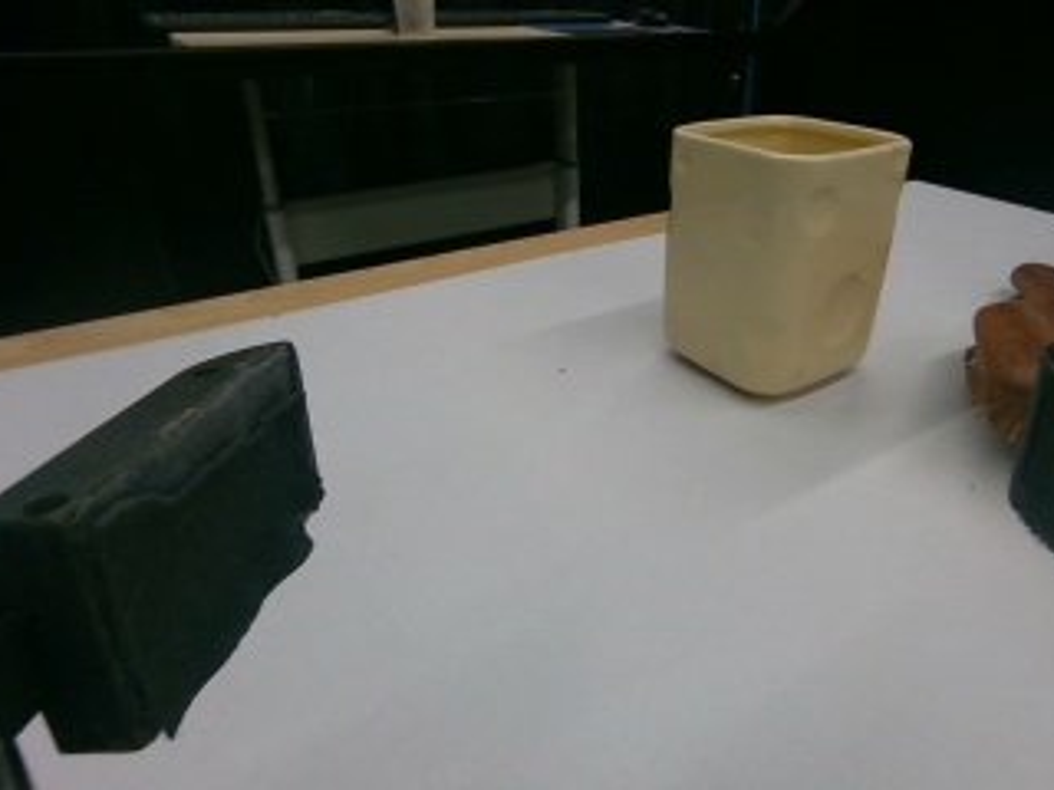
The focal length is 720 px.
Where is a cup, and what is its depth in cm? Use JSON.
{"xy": [782, 251], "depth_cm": 28.6}
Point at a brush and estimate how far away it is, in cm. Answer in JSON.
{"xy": [1026, 327], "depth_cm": 30.1}
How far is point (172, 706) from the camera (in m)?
0.063
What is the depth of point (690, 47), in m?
1.314
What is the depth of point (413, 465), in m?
0.279
